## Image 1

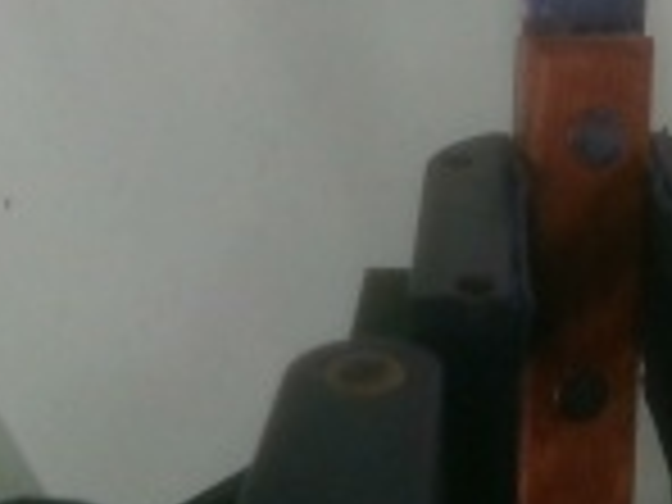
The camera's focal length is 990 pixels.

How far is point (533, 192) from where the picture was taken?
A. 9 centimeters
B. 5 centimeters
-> A. 9 centimeters
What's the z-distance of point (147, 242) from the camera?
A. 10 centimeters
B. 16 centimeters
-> B. 16 centimeters
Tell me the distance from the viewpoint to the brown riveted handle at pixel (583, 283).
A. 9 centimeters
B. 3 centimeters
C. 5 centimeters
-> A. 9 centimeters
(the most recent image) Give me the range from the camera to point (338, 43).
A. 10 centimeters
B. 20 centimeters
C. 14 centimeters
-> C. 14 centimeters
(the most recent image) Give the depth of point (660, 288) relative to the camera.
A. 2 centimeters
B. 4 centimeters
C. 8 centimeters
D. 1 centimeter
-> C. 8 centimeters
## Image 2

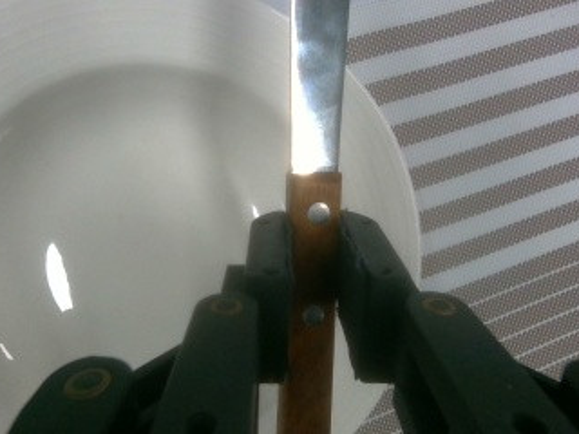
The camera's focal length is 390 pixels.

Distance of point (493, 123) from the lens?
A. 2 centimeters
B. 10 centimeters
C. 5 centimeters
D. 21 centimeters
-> D. 21 centimeters
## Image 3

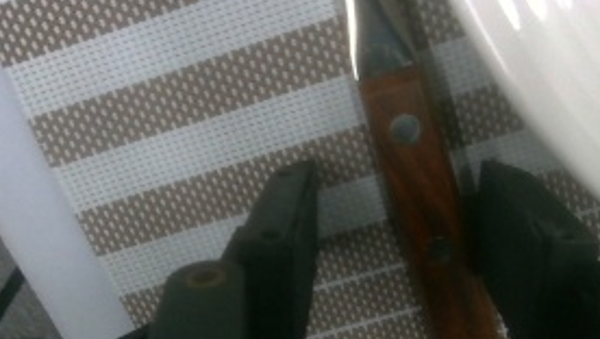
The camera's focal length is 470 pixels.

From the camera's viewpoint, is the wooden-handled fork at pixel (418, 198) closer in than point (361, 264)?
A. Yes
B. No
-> A. Yes
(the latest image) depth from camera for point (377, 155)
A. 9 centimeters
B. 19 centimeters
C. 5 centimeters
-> A. 9 centimeters
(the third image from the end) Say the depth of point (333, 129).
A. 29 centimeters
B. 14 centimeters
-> B. 14 centimeters
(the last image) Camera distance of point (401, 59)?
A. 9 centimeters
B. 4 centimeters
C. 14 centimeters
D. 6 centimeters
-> A. 9 centimeters
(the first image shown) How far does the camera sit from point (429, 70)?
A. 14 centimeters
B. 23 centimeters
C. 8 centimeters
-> A. 14 centimeters
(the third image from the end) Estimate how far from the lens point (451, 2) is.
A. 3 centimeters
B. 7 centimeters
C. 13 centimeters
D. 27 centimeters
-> C. 13 centimeters
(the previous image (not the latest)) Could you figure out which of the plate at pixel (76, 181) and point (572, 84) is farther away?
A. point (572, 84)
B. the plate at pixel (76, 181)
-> A. point (572, 84)
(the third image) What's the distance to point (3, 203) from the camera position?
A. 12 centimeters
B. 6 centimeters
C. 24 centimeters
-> A. 12 centimeters
